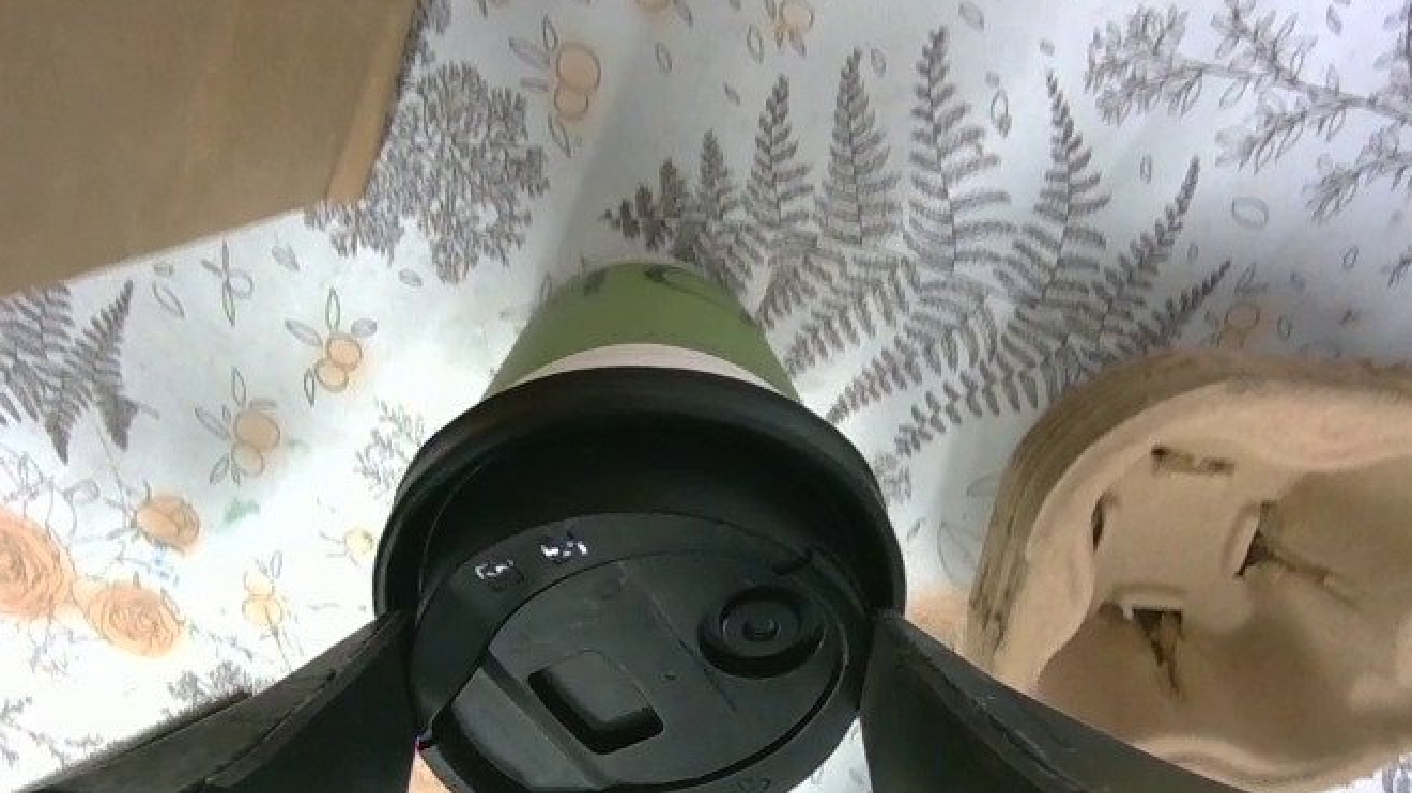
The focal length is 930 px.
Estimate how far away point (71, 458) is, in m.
0.269
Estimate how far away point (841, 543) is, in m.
0.134
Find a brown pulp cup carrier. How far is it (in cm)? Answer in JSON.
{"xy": [1261, 571], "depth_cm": 24.0}
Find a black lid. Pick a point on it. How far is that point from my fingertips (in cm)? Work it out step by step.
Where the fingertips would meet: pixel (639, 627), depth: about 14.9 cm
Black lid: pixel (638, 550), depth: about 12.6 cm
Forward = object depth - fingertip depth = 12.6 - 14.9 = -2.3 cm
Right of the fingertips: about 0.0 cm
Down from the fingertips: about -1.3 cm
Total distance = sqrt(forward^2 + right^2 + down^2) = sqrt((-2.3)^2 + 0.0^2 + (-1.3)^2) = 2.6 cm
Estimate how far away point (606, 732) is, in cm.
14.8
